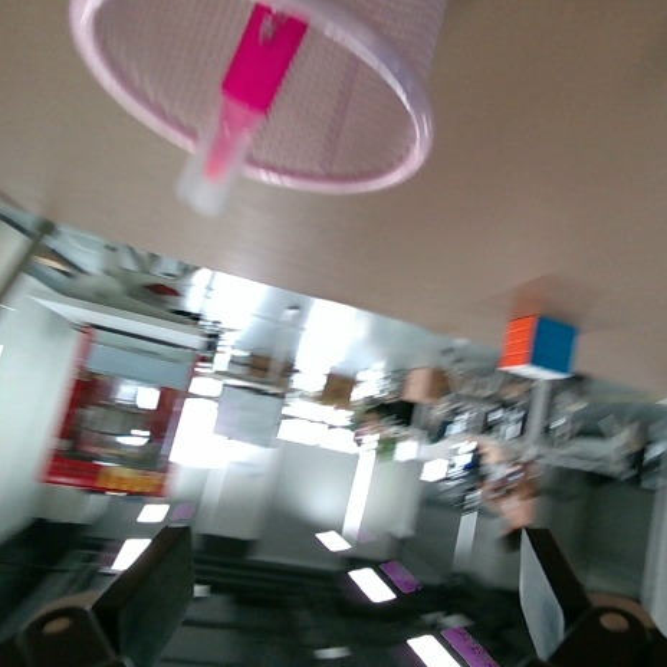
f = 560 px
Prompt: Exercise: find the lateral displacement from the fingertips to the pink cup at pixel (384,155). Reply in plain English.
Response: About 0.7 cm right.

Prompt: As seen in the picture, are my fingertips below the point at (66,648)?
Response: No.

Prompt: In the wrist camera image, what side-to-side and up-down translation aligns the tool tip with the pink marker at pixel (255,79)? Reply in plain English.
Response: 2.9 cm left and 13.3 cm up in the end effector's frame.

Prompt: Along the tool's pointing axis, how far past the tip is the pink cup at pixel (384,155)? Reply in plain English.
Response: Roughly 2.7 cm.

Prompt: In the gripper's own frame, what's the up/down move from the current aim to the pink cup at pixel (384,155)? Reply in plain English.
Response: Move 11.6 cm up.

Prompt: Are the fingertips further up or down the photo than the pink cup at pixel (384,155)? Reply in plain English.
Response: In the photo, the fingertips appear further down.

